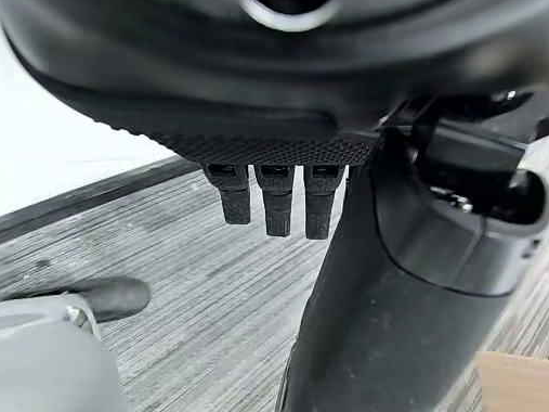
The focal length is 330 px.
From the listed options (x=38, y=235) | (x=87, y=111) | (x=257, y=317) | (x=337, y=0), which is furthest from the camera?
(x=257, y=317)

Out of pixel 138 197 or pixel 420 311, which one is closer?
pixel 420 311

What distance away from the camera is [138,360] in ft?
1.822

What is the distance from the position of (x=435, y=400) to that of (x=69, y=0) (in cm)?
9.5

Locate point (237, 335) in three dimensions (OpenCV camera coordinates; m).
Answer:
(-0.070, 0.251, 0.637)

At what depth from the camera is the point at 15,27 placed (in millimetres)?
57

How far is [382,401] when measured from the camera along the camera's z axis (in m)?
0.067

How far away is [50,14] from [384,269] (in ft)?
0.218

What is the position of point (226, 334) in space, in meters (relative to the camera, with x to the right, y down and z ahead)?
(-0.090, 0.245, 0.627)

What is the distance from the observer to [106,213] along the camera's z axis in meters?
0.564

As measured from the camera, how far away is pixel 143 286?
569mm

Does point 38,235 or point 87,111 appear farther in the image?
point 38,235

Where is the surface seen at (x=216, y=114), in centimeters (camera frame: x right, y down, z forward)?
(-1.1, -1.7, 6.4)

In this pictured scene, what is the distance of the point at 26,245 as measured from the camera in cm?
51.1

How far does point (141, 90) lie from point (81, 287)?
1.839ft

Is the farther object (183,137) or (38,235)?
(38,235)

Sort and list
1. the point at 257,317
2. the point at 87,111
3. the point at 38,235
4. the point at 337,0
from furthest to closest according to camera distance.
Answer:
1. the point at 257,317
2. the point at 38,235
3. the point at 87,111
4. the point at 337,0

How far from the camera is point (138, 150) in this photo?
1.727 ft

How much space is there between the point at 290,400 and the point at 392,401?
0.029 metres

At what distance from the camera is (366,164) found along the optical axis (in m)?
0.063

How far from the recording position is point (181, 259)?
61.3 centimetres

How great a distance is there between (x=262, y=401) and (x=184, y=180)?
45.6cm

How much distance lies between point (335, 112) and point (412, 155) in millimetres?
16
